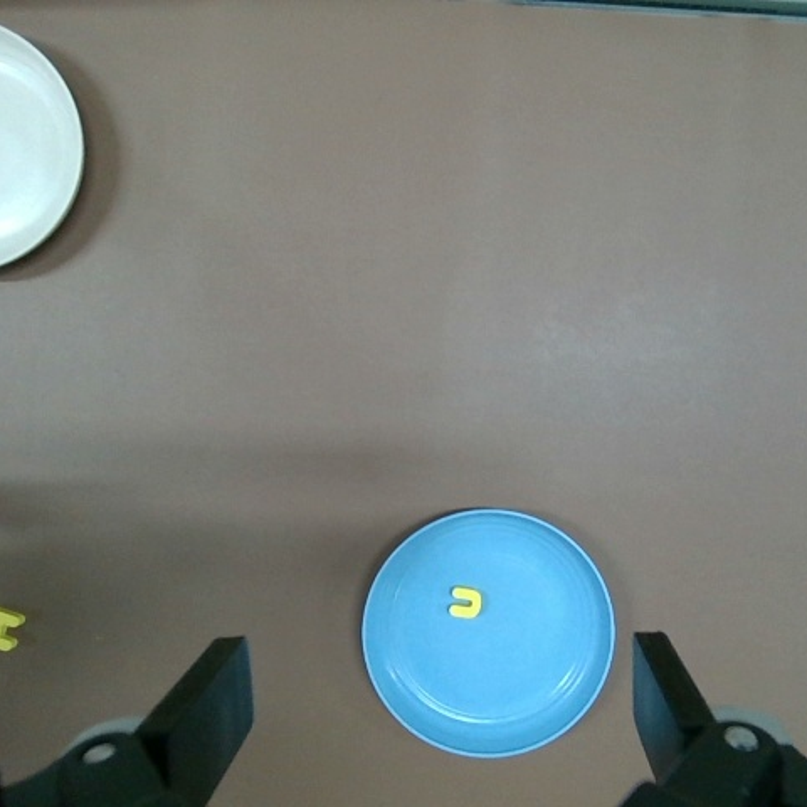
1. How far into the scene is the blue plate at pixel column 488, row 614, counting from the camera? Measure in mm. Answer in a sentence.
The image puts the blue plate at pixel column 488, row 614 at a depth of 527 mm.
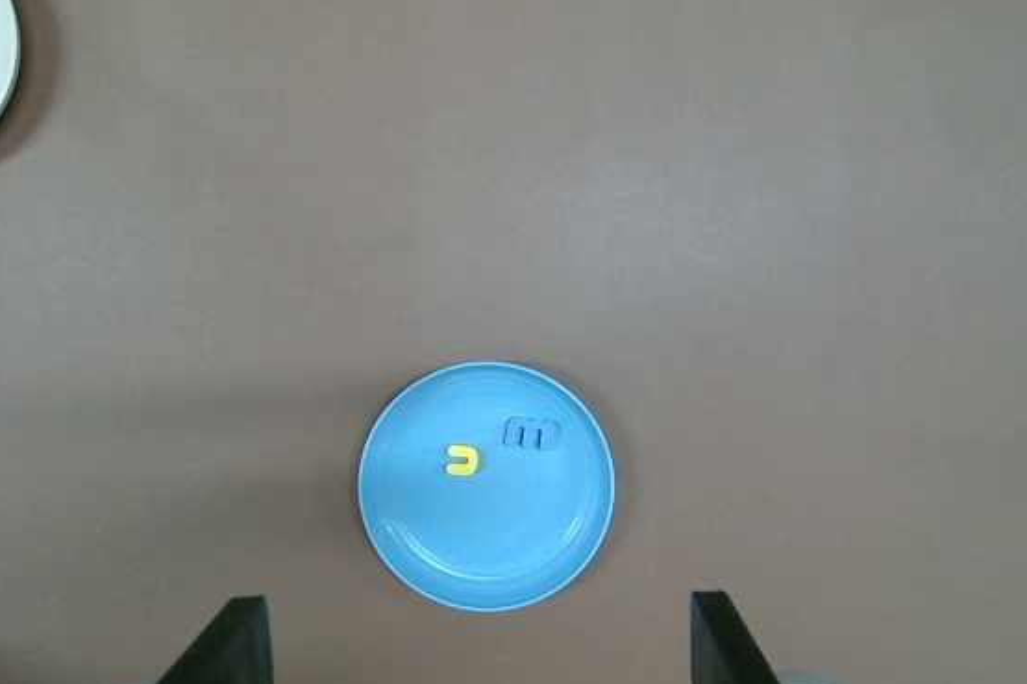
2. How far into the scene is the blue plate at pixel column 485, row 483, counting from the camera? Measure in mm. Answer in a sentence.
The image puts the blue plate at pixel column 485, row 483 at a depth of 572 mm.
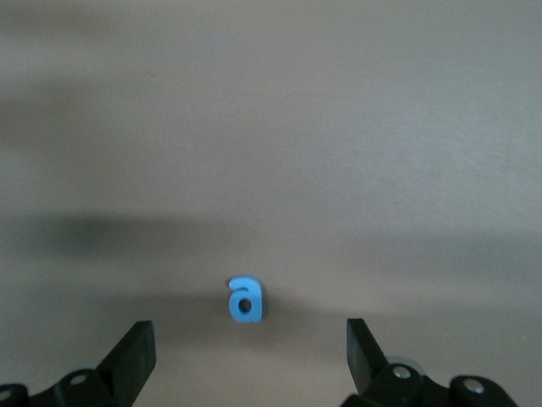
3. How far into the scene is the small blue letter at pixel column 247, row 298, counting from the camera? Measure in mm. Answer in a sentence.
The image puts the small blue letter at pixel column 247, row 298 at a depth of 243 mm.
